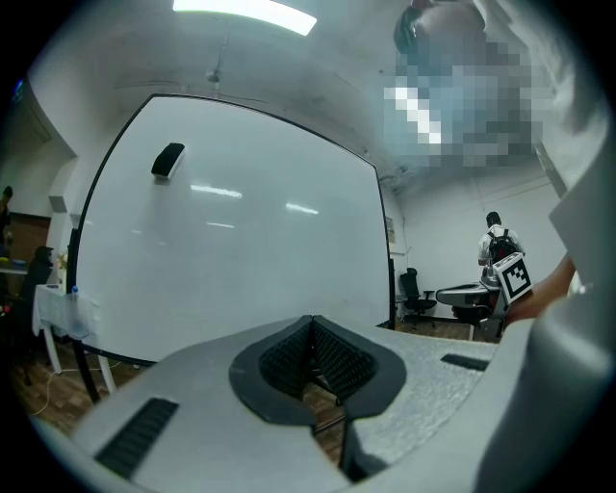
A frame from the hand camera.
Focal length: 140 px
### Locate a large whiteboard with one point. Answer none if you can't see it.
[230, 241]

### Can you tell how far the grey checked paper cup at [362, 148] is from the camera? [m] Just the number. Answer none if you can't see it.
none

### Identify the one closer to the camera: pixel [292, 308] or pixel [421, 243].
pixel [292, 308]

